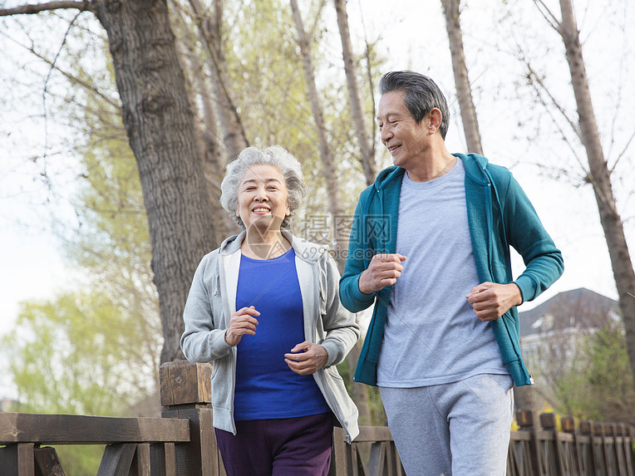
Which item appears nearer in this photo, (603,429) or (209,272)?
(209,272)

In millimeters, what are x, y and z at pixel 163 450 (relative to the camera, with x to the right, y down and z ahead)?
(-643, 888, 2661)

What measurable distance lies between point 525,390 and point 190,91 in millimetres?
5978

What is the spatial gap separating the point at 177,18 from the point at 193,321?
710 centimetres

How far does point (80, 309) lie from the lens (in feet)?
66.8

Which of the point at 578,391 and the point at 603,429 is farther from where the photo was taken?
the point at 578,391

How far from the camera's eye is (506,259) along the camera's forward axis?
209 centimetres

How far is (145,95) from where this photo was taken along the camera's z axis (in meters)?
5.11

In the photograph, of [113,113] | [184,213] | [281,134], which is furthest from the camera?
[281,134]

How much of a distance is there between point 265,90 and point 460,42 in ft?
13.2

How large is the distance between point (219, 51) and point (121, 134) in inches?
83.6

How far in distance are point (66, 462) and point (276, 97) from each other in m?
14.5

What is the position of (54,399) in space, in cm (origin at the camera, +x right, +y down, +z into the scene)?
(-872, 535, 2115)

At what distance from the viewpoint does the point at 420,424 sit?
197cm

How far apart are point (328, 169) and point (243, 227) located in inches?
199

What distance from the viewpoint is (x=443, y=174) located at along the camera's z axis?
2.15 m

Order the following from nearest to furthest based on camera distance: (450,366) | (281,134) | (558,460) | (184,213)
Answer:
(450,366) < (184,213) < (558,460) < (281,134)

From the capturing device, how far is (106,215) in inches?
549

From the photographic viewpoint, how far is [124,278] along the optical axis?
17.4 meters

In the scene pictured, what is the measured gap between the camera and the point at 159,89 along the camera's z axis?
16.8 feet

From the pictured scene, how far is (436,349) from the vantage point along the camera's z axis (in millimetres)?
1924

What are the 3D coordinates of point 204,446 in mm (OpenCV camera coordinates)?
(-496, 911, 2786)

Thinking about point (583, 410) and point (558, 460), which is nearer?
point (558, 460)
